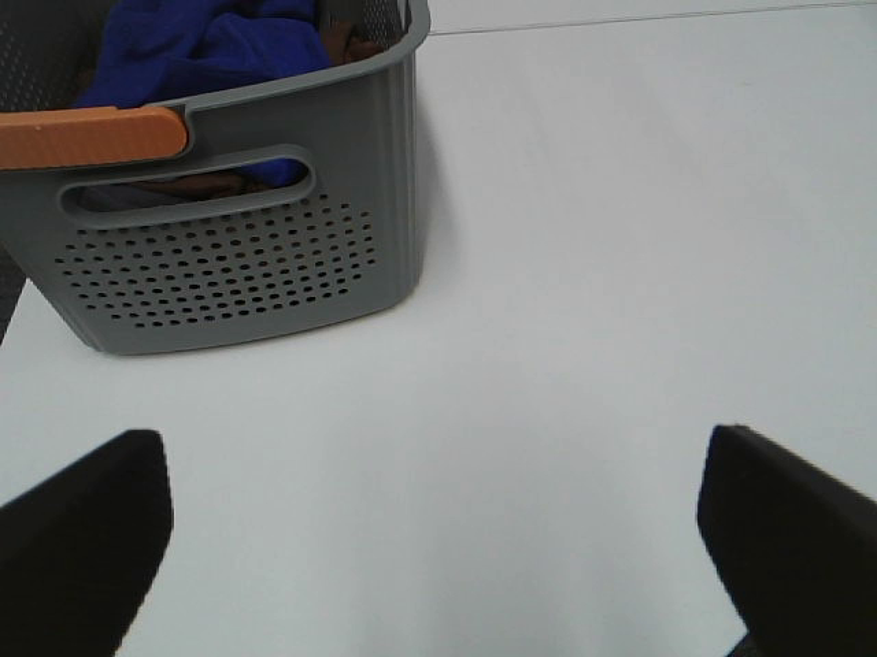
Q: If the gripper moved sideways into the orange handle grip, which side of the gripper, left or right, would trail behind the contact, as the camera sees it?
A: right
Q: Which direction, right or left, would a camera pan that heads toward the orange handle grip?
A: left
